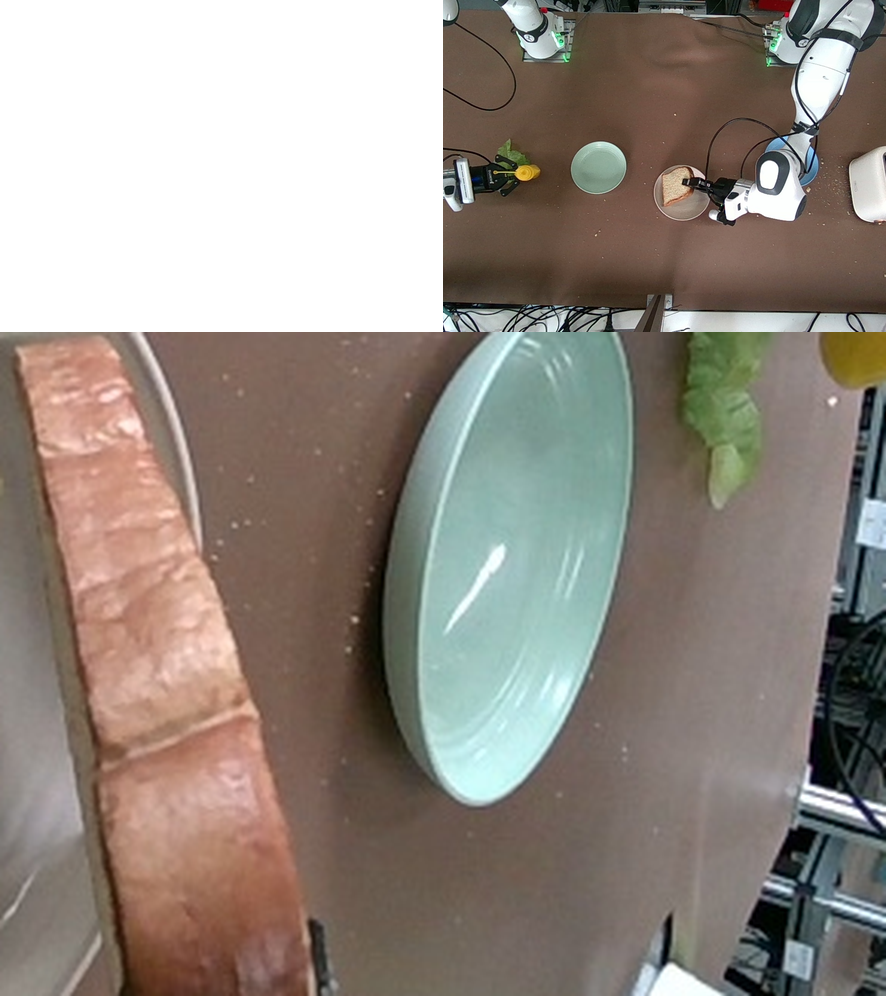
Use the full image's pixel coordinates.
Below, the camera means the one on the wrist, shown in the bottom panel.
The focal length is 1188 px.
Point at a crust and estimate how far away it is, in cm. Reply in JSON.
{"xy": [160, 774], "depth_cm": 12.3}
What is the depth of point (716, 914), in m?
1.160
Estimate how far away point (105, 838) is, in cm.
11.8
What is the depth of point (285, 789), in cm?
39.3
